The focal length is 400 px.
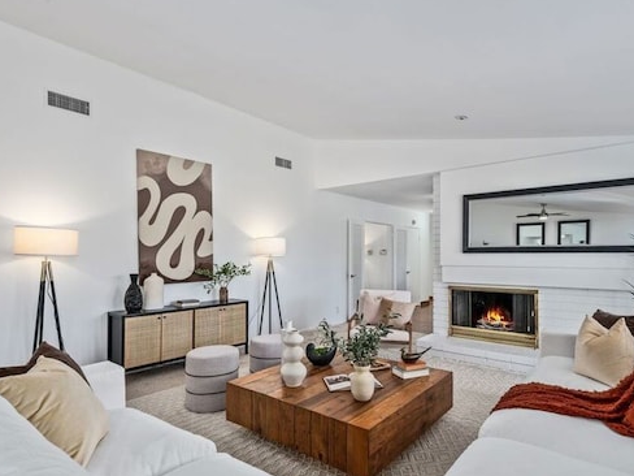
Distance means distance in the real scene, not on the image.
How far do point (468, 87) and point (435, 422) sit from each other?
8.62 feet

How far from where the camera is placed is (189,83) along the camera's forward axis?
4.54m

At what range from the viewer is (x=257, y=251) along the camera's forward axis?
17.7ft

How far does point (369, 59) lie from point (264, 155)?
2.97 meters

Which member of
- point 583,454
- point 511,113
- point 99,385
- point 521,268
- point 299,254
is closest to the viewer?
point 583,454

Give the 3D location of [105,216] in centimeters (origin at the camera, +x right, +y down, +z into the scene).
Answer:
(-214, -22, 422)

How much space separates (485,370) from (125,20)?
15.2 ft

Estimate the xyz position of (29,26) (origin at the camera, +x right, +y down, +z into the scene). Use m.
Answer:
(-2.47, -1.82, 3.61)

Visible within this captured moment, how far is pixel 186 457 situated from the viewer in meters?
1.66

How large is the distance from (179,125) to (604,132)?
4652mm

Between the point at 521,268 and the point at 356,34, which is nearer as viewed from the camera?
the point at 356,34

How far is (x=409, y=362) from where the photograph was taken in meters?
2.90

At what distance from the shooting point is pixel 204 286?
499cm

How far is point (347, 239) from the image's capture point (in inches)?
282

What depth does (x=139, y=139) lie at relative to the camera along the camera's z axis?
14.7 feet

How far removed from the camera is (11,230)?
3625mm

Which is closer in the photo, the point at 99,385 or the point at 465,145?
the point at 99,385

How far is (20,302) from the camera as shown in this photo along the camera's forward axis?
367 centimetres

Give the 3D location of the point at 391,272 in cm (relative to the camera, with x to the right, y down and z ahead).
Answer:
(158, 72, 835)

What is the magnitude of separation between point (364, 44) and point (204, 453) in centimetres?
264

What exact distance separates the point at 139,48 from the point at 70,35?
0.57m

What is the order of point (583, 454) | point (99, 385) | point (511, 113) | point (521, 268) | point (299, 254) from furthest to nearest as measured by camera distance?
point (299, 254) → point (521, 268) → point (511, 113) → point (99, 385) → point (583, 454)
